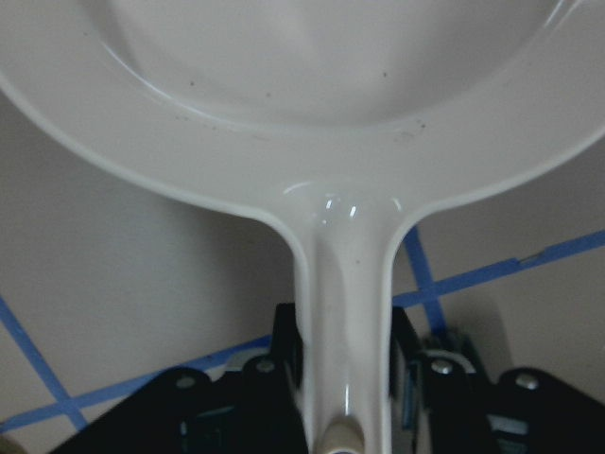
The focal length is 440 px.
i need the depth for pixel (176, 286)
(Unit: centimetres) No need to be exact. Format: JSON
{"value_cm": 25}
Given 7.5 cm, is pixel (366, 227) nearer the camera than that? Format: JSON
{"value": false}
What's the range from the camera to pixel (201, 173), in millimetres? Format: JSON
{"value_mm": 160}
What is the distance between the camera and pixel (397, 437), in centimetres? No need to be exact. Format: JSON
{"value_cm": 17}
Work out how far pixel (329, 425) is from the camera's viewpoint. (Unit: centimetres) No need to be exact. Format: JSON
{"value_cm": 15}
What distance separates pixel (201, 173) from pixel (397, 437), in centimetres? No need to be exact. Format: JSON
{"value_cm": 12}
